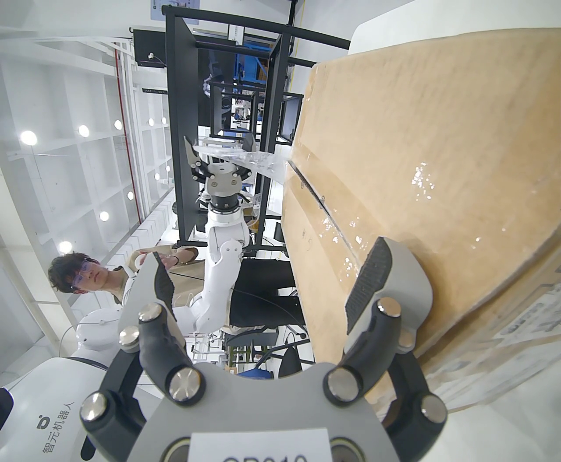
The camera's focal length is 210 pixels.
Input: Depth to point (x=391, y=152), please. Measure in millimeters. Format: JSON
Output: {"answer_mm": 113}
Input: How far off is point (x=365, y=199) from whoever took this picture? Measure in millimeters. Format: JSON
Output: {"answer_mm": 133}
Input: Compute the depth of point (x=442, y=88) in camera coordinates. Measure in millimeters. Format: JSON
Output: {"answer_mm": 84}
Input: Point (x=182, y=295) closer than 500 mm to the lens? Format: JSON
Output: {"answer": false}
Input: I need to know: is point (x=456, y=342) over 40 mm from the camera? Format: JSON
Output: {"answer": true}
Input: Length of the straight line joining point (x=391, y=152) and point (x=182, y=295)? Measure in millimeters. Format: JSON
Output: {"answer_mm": 1005}
